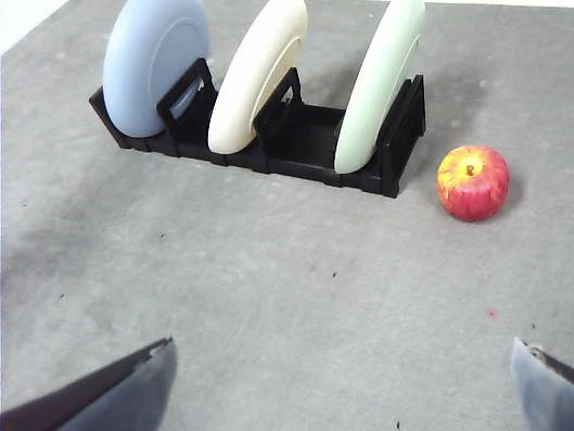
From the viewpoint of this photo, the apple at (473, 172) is 47.3cm away.
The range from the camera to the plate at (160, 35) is 52.5cm.
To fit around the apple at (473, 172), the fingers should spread 6.6cm.
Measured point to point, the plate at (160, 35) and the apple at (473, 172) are 36.2cm apart.
